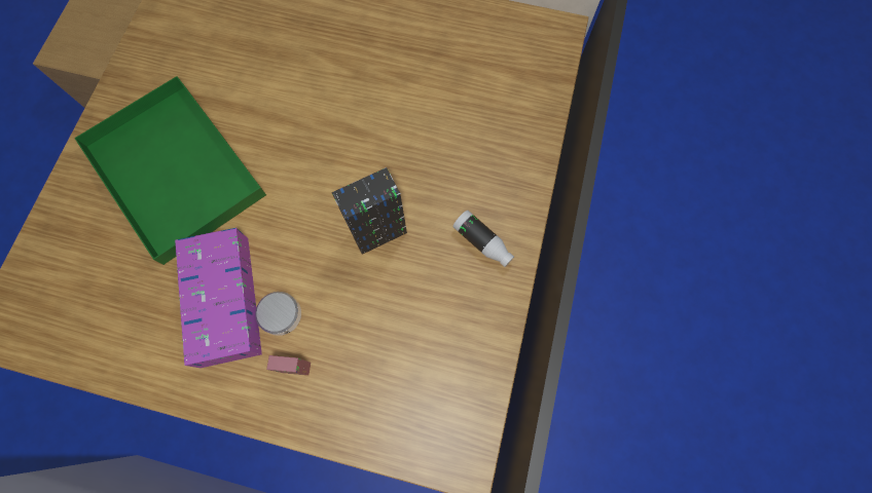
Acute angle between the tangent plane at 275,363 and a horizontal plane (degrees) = 0
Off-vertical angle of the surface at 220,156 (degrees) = 90
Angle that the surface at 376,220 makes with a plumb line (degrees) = 0
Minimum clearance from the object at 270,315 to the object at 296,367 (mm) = 49
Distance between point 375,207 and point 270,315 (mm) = 321
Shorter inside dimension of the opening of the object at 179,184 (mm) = 252
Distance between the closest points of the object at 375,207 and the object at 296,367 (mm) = 242
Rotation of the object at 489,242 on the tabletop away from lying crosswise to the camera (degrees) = 44
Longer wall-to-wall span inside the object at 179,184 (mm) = 349
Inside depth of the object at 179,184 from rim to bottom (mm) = 39
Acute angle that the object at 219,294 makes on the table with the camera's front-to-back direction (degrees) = 12
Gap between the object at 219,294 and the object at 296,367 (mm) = 47
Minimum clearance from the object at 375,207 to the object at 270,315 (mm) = 163
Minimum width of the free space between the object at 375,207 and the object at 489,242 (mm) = 98
